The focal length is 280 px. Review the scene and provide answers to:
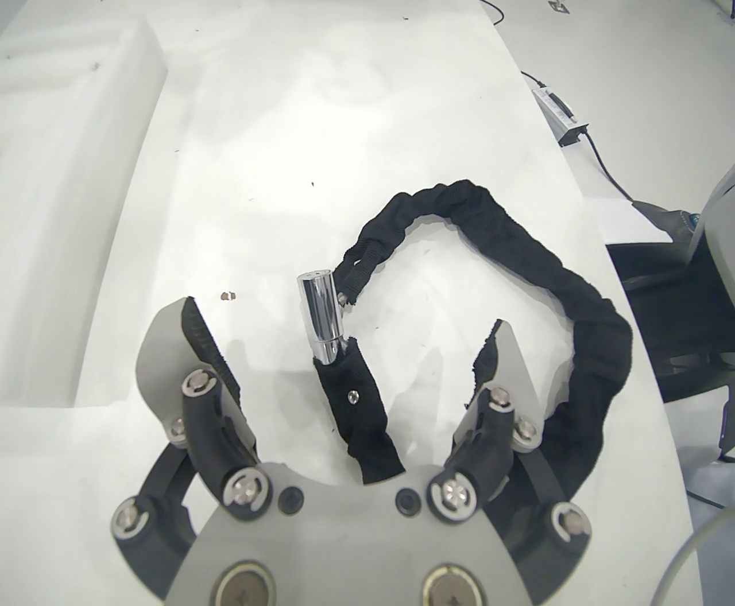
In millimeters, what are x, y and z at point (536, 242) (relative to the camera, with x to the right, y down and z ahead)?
(127, -45, 185)

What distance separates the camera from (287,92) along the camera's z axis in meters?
0.24

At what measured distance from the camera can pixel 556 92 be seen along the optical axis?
111.4cm

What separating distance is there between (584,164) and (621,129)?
16.39 inches

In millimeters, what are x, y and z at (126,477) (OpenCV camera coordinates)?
(-122, 91, 139)

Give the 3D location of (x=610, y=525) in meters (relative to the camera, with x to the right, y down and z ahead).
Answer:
(0.155, 0.130, 0.146)

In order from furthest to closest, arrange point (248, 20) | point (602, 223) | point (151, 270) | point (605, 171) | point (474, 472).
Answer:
point (605, 171)
point (602, 223)
point (248, 20)
point (151, 270)
point (474, 472)

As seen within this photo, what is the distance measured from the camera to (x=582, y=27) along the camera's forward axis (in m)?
1.48

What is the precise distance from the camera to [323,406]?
0.16 meters

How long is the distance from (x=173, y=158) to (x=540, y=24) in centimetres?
233.4

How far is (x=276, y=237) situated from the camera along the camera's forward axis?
192mm

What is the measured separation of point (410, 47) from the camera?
0.907 feet

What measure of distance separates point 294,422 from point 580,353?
0.603 feet

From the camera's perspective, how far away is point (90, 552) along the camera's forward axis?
0.412 ft

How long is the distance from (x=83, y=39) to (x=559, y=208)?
433mm

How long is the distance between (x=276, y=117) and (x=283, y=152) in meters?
0.04

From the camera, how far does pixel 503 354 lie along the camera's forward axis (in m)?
0.10

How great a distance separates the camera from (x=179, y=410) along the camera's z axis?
2.85 inches

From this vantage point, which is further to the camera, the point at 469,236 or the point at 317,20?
the point at 317,20

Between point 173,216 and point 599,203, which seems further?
point 599,203

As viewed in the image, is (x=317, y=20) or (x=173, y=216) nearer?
(x=173, y=216)

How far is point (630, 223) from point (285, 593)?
33.32 inches

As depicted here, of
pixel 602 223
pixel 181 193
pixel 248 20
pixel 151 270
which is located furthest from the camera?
pixel 602 223
